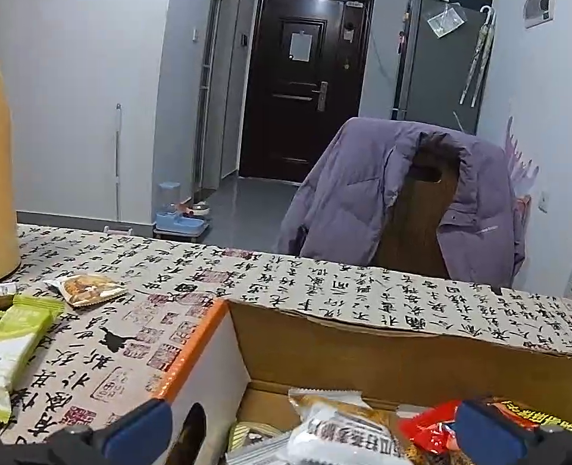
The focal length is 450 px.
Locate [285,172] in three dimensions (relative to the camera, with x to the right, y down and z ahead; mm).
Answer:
(-10, -640, 4712)

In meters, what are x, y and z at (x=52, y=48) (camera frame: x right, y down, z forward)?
(-1.501, -1.229, 2.419)

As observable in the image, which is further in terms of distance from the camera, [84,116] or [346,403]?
[84,116]

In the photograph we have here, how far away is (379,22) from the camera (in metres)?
4.14

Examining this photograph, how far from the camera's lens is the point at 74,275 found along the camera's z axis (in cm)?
43.4

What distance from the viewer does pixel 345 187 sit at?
1.08m

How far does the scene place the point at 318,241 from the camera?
1094mm

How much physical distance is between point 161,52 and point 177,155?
83.5 centimetres

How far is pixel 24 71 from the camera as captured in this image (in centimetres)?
247.0

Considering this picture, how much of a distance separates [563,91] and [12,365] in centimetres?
199.5

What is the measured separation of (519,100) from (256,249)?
176.7 centimetres

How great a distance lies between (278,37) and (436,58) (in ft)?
7.08

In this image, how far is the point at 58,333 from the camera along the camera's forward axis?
1.150 feet

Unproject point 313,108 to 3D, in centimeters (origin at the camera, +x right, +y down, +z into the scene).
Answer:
(27.0, -130.3, 452.1)

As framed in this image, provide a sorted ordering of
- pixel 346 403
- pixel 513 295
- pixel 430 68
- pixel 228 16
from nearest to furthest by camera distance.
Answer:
pixel 346 403 → pixel 513 295 → pixel 430 68 → pixel 228 16

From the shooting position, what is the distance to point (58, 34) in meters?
2.39

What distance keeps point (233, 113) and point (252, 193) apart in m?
0.91

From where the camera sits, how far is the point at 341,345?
0.29m

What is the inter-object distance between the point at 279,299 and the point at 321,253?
63.9 cm

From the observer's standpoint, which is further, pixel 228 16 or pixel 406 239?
pixel 228 16

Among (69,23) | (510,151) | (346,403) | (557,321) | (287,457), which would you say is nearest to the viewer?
(287,457)

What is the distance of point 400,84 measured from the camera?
9.360ft

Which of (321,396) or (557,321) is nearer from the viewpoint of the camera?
(321,396)
